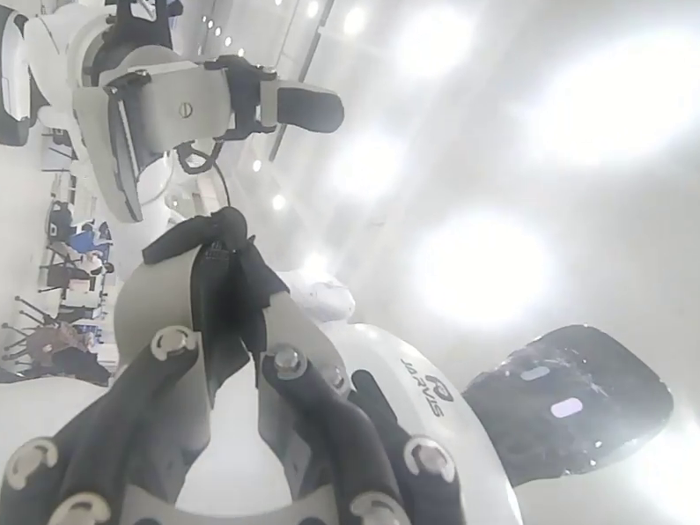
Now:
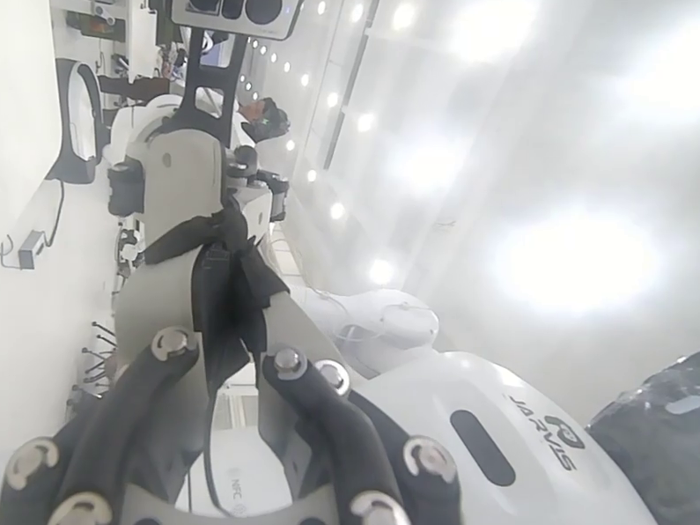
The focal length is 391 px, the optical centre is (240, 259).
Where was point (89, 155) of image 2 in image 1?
[22, 115]
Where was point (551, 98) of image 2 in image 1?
[474, 117]
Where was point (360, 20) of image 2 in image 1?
[315, 17]
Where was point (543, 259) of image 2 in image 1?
[455, 262]
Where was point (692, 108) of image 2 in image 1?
[582, 141]
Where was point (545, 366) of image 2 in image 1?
[447, 357]
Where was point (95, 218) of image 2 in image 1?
[25, 185]
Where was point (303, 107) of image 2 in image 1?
hidden
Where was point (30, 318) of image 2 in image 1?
out of view
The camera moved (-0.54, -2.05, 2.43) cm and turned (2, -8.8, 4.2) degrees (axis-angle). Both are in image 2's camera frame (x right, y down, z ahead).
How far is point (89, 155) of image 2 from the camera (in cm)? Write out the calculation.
Match in image 1: (22, 115)
Lens distortion: small
Without the rotation = (22, 115) rotated by (-2, 8.8, -4.2) degrees = (88, 153)
Disparity in y = 153 - 155 = -2 px, too small to triangulate
Depth ~ 241.7 cm
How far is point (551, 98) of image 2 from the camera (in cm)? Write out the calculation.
Match in image 1: (474, 117)
Lens distortion: small
Without the rotation = (474, 117) rotated by (-2, 8.8, -4.2) degrees = (548, 97)
Disparity in x = 548 - 551 = -3 px, too small to triangulate
Depth ~ 408.3 cm
